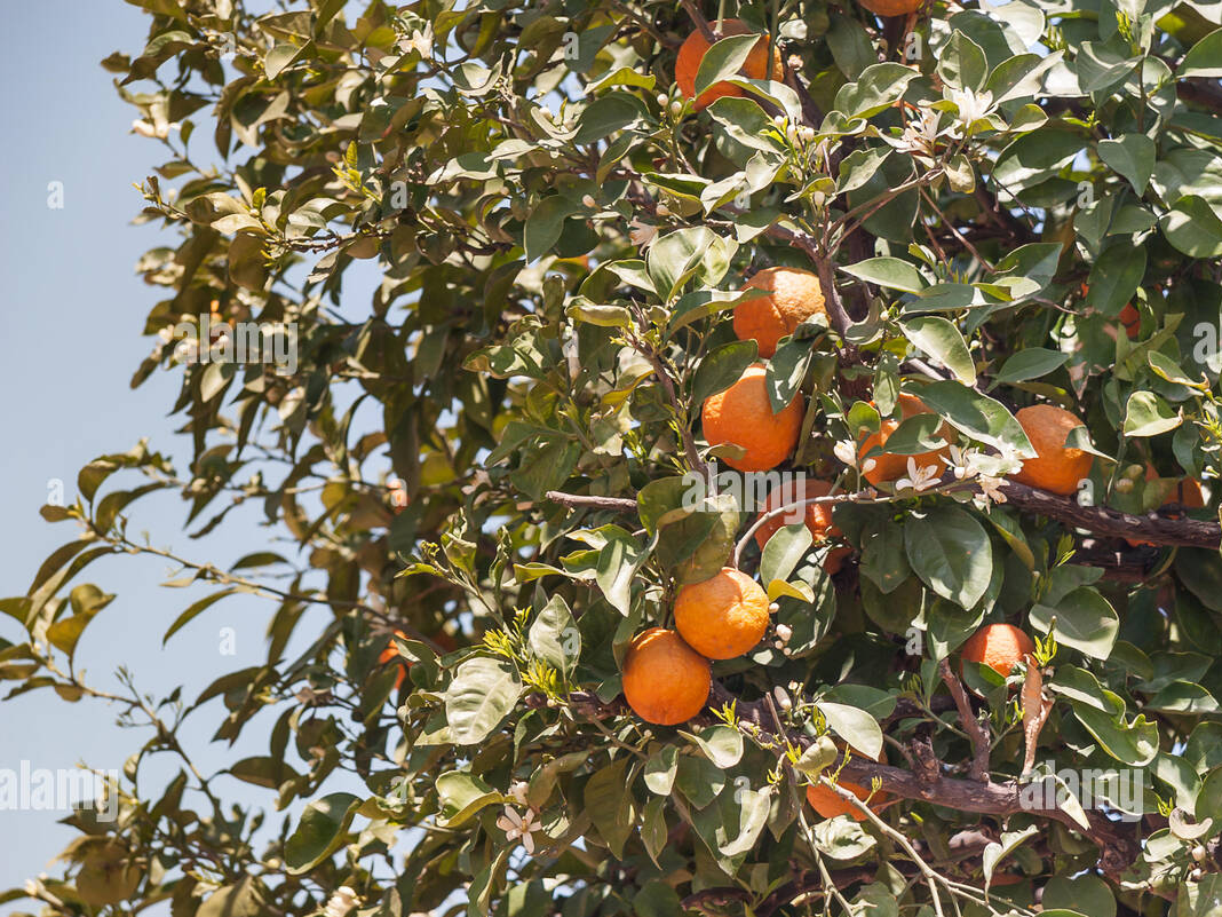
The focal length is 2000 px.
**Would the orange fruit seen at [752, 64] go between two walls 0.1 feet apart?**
no

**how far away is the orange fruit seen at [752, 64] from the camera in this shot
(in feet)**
4.8

